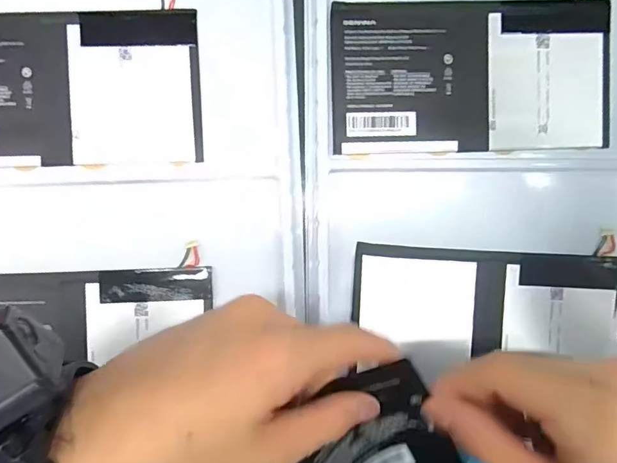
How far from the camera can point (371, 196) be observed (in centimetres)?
28.5

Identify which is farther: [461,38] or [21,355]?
[461,38]

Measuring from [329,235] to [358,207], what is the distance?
0.03 metres

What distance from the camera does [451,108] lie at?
0.941 ft

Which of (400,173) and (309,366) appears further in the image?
(400,173)

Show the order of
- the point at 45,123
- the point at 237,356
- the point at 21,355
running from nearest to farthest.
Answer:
the point at 21,355
the point at 237,356
the point at 45,123

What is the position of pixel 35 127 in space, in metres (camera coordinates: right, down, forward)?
(-0.167, -0.063, 0.273)

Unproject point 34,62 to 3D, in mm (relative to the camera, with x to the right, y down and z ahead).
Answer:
(-166, -102, 273)

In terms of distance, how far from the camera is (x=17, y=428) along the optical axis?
0.489 ft

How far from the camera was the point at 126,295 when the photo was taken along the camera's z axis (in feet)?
0.92

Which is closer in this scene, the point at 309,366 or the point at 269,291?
the point at 309,366

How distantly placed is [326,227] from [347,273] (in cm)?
3.3

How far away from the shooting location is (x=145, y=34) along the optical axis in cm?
28.1

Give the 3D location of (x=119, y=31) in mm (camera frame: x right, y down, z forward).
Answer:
(-116, -122, 279)

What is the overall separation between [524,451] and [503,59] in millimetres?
225

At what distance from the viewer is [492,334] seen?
28.9 cm

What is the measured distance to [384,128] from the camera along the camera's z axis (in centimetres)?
28.4

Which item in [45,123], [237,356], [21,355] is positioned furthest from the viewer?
[45,123]

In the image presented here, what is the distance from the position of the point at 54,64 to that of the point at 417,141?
226 mm

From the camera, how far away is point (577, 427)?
0.17 meters

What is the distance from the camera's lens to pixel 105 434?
16.8 cm

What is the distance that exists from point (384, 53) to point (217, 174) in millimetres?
127

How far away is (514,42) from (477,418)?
0.23 m
